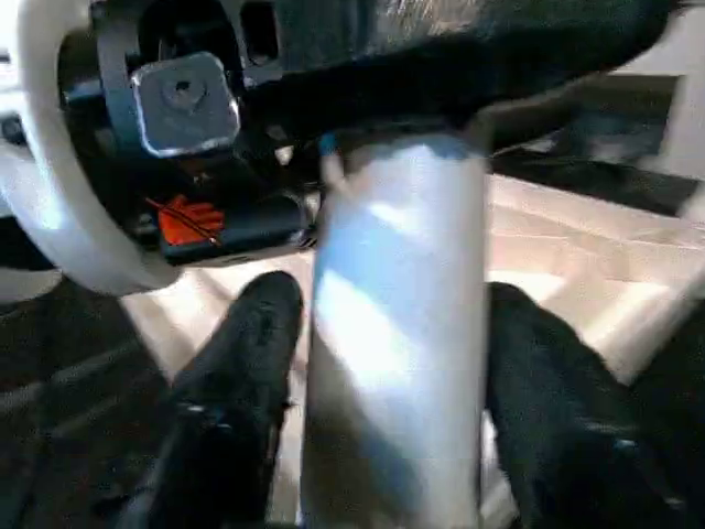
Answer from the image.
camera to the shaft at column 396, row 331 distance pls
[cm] 8.5 centimetres
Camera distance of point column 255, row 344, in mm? 80 millimetres
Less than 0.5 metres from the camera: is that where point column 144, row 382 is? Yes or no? yes
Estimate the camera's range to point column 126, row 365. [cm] 35.1 centimetres
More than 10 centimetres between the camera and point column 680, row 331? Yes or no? yes
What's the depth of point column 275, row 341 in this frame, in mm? 83 millimetres
